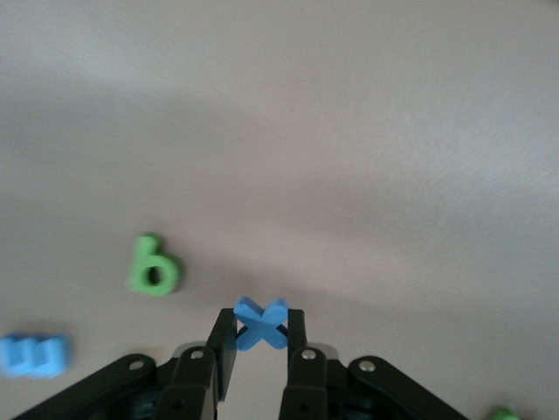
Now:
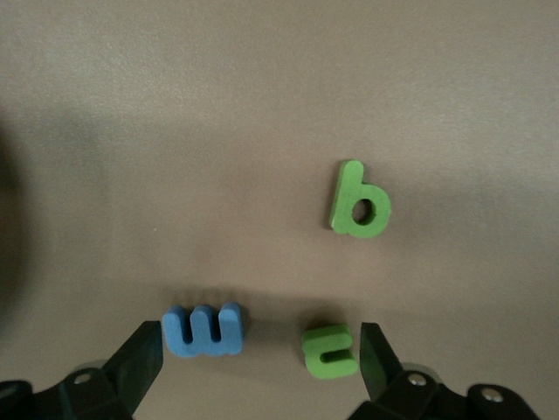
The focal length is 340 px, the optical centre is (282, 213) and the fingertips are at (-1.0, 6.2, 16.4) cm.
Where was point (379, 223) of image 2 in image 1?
[165, 286]
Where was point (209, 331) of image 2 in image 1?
[33, 358]
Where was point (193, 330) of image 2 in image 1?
[20, 356]
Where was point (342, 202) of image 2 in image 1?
[133, 268]
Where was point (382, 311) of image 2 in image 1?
[174, 352]
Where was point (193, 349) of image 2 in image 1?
[18, 371]
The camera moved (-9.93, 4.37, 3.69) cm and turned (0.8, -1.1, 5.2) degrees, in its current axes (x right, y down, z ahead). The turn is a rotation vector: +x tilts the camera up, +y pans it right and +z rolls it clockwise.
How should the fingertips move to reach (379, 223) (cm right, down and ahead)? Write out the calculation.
In image 1: (165, 286)
Lens distortion: small
Without the rotation = (165, 286) rotated by (-0.8, 1.1, -5.2) degrees = (179, 301)
Disparity in x = 179 − 379 = -200 px
Pixels from centre = 179 − 282 = -103 px
Depth = (focal length × move right − pixels from centre × move ahead) ÷ disparity = (340 × (-9.93) − (-103) × 3.69) ÷ (-200) = (-3376.2 − (-380.07)) ÷ (-200) = -2996.13 ÷ (-200) = 15.0 cm
Right of the camera = (x − centre x) × depth ÷ focal length = (379 − 282) × 15.0 ÷ 340 = 4.3 cm
Down from the camera = (y − centre y) × depth ÷ focal length = (223 − 213) × 15.0 ÷ 340 = 0.4 cm
Offset = (right, down, depth) − fingertips = (4.3, 0.4, 15.0) − (-1.0, 6.2, 16.4) = (5.3, -5.8, -1.4) cm
Would the fingertips close on that exact spot? no
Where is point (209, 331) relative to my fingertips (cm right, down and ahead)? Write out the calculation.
In image 1: (33, 358)
Lens distortion: small
Without the rotation = (33, 358) rotated by (-0.8, 1.1, -5.2) degrees = (56, 383)
Disparity in x = 56 − 209 = -153 px
Pixels from centre = 56 − 282 = -226 px
Depth = (focal length × move right − pixels from centre × move ahead) ÷ disparity = (340 × (-9.93) − (-226) × 3.69) ÷ (-153) = (-3376.2 − (-833.94)) ÷ (-153) = -2542.26 ÷ (-153) = 16.6 cm
Right of the camera = (x − centre x) × depth ÷ focal length = (209 − 282) × 16.6 ÷ 340 = -3.6 cm
Down from the camera = (y − centre y) × depth ÷ focal length = (331 − 213) × 16.6 ÷ 340 = 5.8 cm
Offset = (right, down, depth) − fingertips = (-3.6, 5.8, 16.6) − (-1.0, 6.2, 16.4) = (-2.6, -0.4, 0.2) cm
Would the fingertips close on that exact spot? maybe
